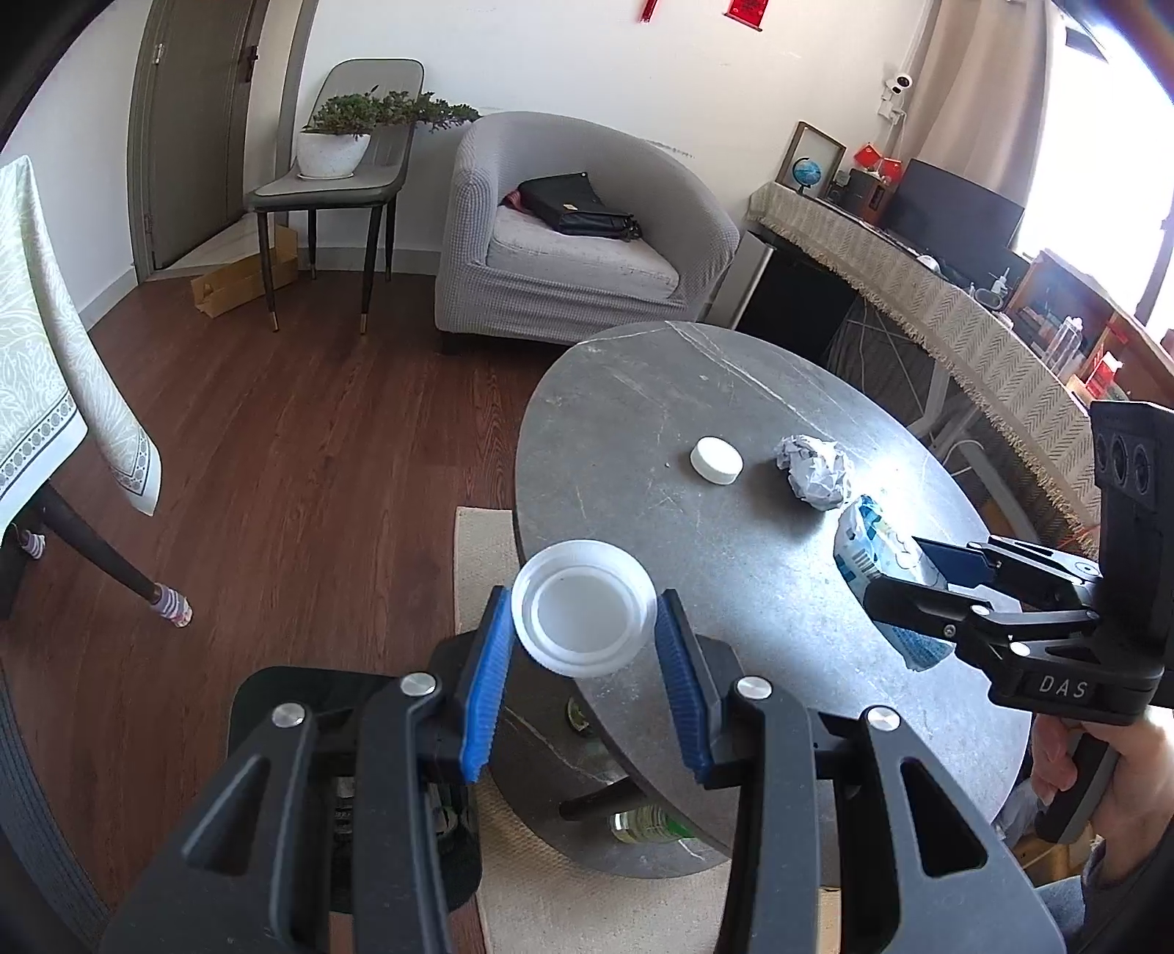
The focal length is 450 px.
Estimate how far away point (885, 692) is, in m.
0.183
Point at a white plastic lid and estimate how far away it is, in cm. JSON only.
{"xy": [584, 607], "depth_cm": 12.1}
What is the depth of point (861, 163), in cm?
120.7
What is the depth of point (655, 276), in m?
1.020
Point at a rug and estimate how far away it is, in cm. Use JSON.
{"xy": [481, 558], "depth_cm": 77.7}
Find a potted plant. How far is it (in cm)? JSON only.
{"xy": [345, 140], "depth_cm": 79.6}
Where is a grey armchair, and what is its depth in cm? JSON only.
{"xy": [580, 243], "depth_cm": 99.4}
